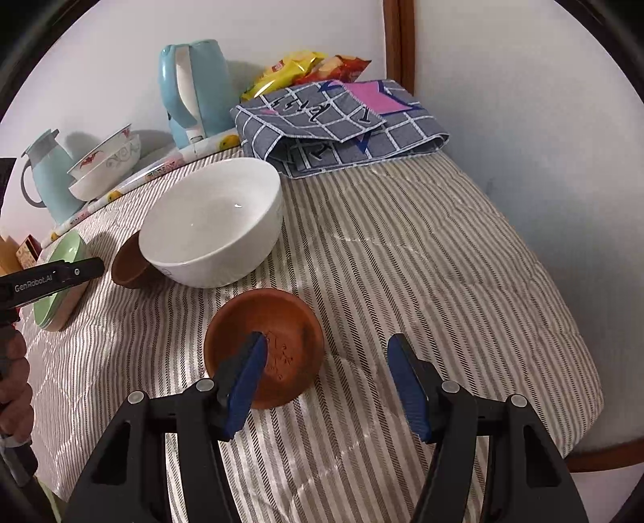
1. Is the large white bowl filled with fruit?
No, it's empty.
2. what depth is the white bowl near (213, 225) at
Use a full sentence.
Seen from the camera, the white bowl near (213, 225) lies at a depth of 20.4 cm.
3. If you measured straight from the small orange-brown dish near (274, 342) to the spot at (324, 396) with a ruler, what would you get? Use a full sentence.
A string stretched from the small orange-brown dish near (274, 342) to the spot at (324, 396) would measure 4.6 cm.
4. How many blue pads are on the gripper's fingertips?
There are two blue pads.
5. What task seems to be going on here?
A gripper seems to be reaching for a round terracotta-coloured bowl to pick it up.
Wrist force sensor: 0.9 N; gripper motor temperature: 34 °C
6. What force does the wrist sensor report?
0.9 N
7. Give me the depth of the spot at (324, 396). Use a full sentence.
The camera sees the spot at (324, 396) at a depth of 13.8 cm.
